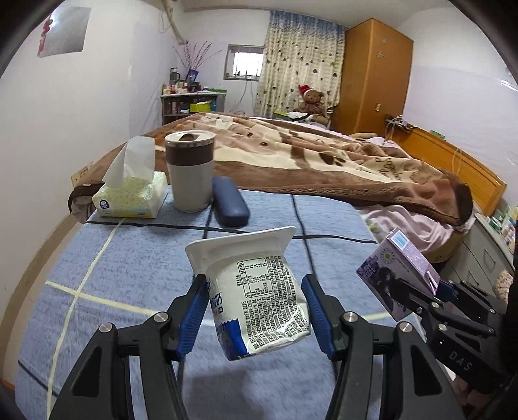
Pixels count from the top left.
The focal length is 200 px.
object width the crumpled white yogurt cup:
4.8 cm
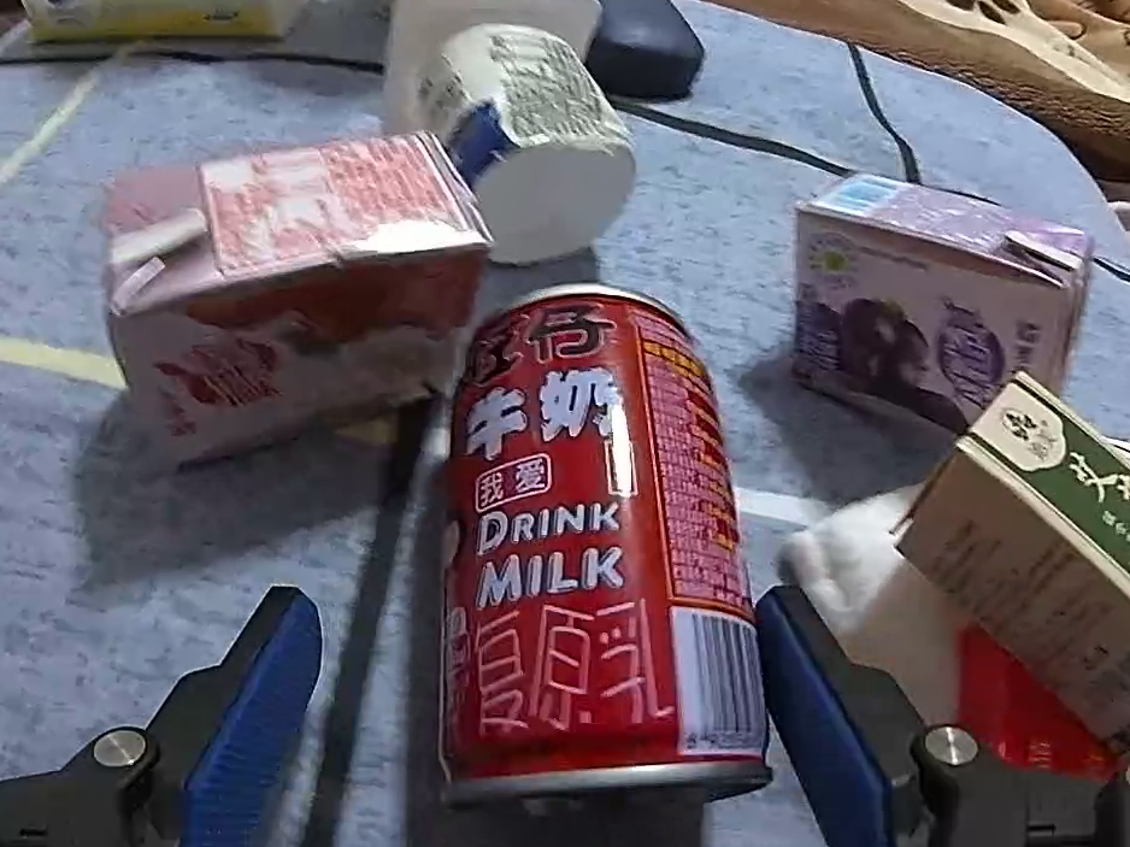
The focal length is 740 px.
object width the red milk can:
4.5 cm
